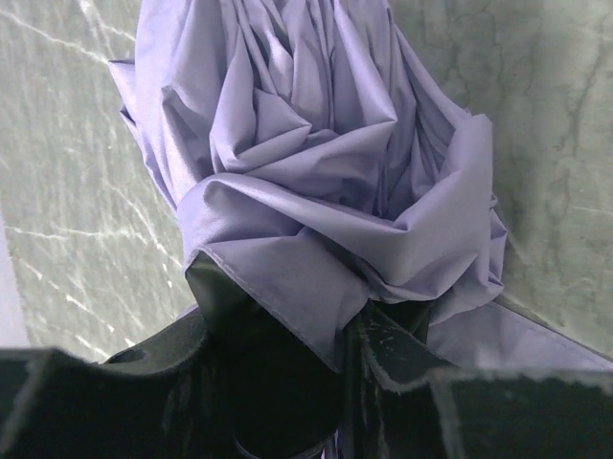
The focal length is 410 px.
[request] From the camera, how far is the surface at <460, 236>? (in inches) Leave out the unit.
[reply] 3.8
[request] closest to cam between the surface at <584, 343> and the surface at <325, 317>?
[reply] surface at <325, 317>
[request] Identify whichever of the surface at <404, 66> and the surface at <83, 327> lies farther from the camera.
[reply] surface at <83, 327>
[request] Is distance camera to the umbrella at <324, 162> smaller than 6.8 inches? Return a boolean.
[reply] True
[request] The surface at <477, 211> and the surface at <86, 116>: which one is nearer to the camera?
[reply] surface at <477, 211>
